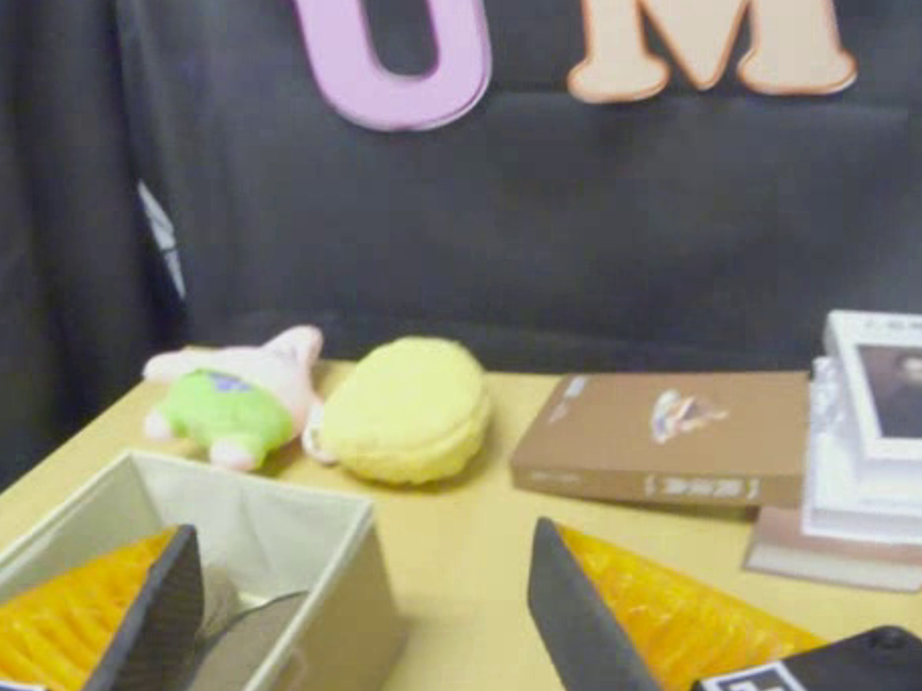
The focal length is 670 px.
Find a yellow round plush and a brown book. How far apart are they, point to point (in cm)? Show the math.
Yellow round plush: at (400, 412), depth ≈ 60.6 cm
Brown book: at (661, 438), depth ≈ 55.2 cm
Difference across the image ≈ 23.9 cm
Depth difference = 60.6 − 55.2 = 5.4 cm
Straight-line distance = √(difference across the image² + depth difference²) = √(23.9² + 5.4²) = 24.5 cm
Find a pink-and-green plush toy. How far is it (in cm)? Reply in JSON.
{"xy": [236, 396], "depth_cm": 65.9}
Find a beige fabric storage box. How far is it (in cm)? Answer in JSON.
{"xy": [296, 683], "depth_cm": 28.5}
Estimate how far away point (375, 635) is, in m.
0.38
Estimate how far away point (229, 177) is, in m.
1.07
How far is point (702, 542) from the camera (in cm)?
47.8
